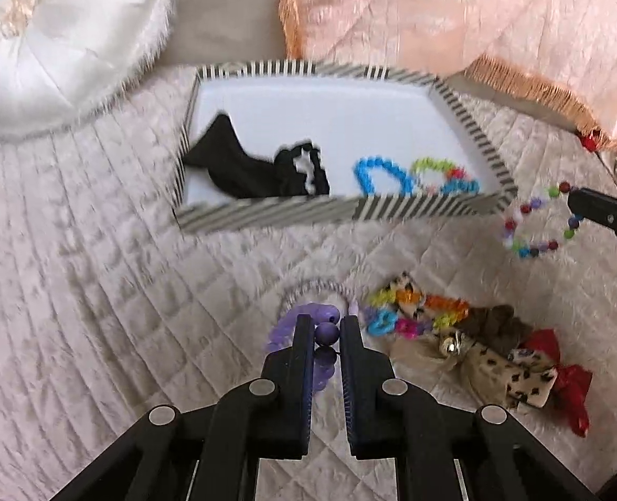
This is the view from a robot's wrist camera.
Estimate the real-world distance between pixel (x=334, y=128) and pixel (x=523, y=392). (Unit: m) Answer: 0.31 m
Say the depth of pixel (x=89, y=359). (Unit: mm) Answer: 187 mm
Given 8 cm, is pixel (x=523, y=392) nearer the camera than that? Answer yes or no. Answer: no
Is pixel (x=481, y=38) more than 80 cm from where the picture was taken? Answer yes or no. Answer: no
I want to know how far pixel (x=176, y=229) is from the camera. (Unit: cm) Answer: 26 cm
